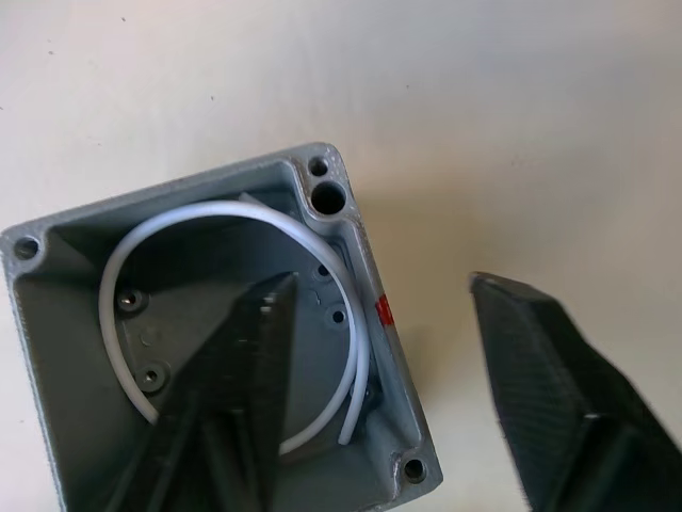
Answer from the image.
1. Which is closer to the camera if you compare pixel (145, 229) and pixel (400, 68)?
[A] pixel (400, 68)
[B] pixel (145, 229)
B
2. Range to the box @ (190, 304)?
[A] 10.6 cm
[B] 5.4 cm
A
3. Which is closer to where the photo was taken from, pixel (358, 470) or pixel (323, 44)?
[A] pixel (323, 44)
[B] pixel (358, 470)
B
